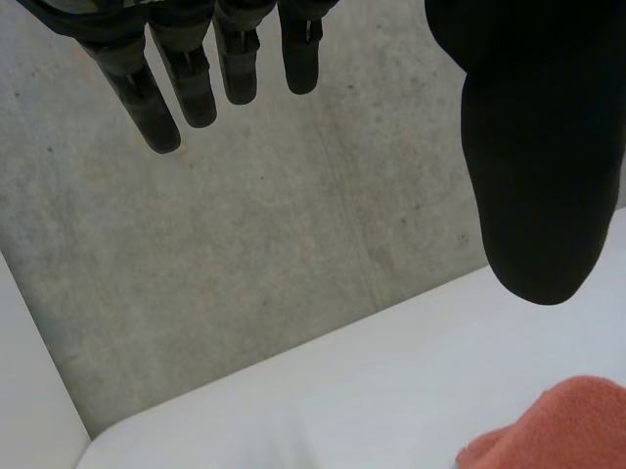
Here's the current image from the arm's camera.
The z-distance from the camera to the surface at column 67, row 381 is 25.5in.
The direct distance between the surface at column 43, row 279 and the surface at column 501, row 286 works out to 30.7in.
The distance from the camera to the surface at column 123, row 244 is 25.6in.
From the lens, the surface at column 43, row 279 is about 24.8in away.
